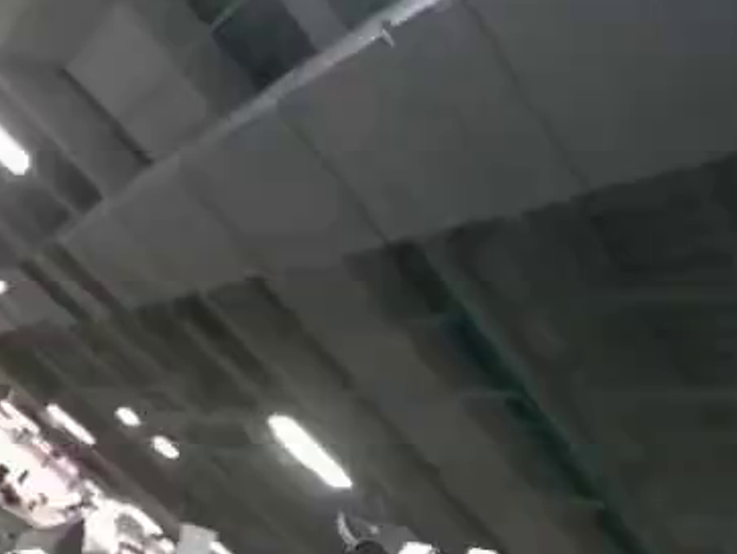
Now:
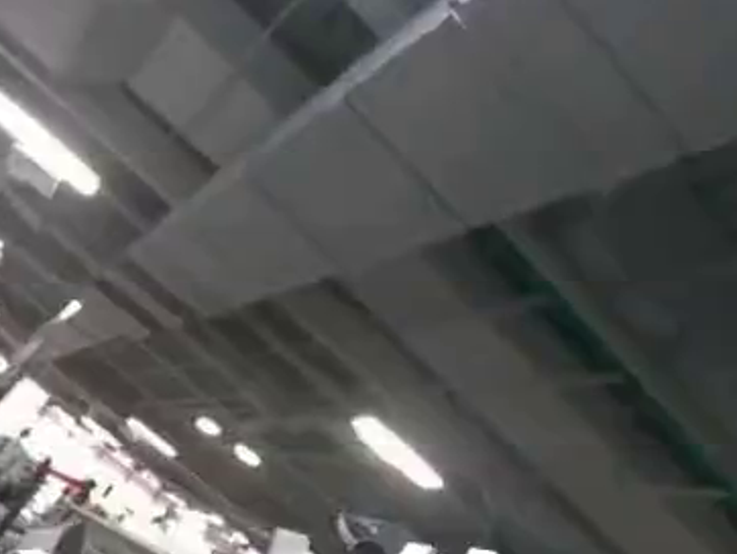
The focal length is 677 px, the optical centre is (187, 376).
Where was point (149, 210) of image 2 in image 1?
[81, 196]
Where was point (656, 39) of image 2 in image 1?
[565, 82]
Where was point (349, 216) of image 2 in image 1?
[276, 220]
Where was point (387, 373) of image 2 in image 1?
[305, 375]
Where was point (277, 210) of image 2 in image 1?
[208, 208]
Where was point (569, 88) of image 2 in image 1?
[486, 118]
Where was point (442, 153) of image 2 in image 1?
[368, 168]
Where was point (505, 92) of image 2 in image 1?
[429, 116]
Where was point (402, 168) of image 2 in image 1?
[329, 178]
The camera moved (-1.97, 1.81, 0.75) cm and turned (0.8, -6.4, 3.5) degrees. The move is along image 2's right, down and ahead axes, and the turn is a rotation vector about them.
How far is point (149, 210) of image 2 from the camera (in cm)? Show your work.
Match in image 1: (81, 196)
Lens distortion: small
Corrected for the turn = (81, 196) rotated by (-0.8, 6.4, -3.5) degrees = (147, 213)
Disparity in y = 213 - 210 = 3 px, too small to triangulate
Depth by eye ≈ 617.9 cm
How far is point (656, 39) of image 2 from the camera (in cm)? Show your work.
Match in image 1: (565, 82)
Lens distortion: small
Corrected for the turn = (565, 82) rotated by (-0.8, 6.4, -3.5) degrees = (648, 46)
Disparity in x = 648 - 656 = -8 px, too small to triangulate
Depth by eye ≈ 197.4 cm
